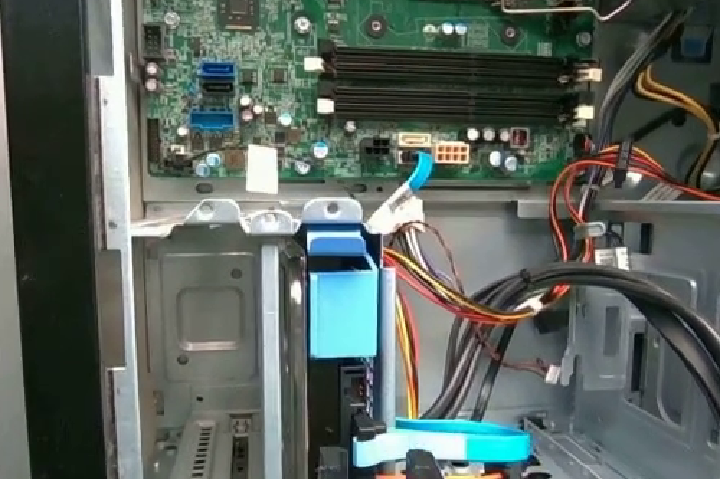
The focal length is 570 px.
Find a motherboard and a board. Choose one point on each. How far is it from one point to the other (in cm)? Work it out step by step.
Motherboard: pixel (342, 40), depth: about 30.1 cm
Board: pixel (242, 6), depth: about 29.2 cm
Offset in the image plane: about 5.3 cm
Depth offset = 30.1 - 29.2 = 0.9 cm
Total distance = sqrt(offset in the image plane^2 + depth offset^2) = sqrt(5.3^2 + 0.9^2) = 5.4 cm
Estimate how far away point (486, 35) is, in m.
0.311
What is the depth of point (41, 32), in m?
0.135
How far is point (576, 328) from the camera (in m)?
0.293
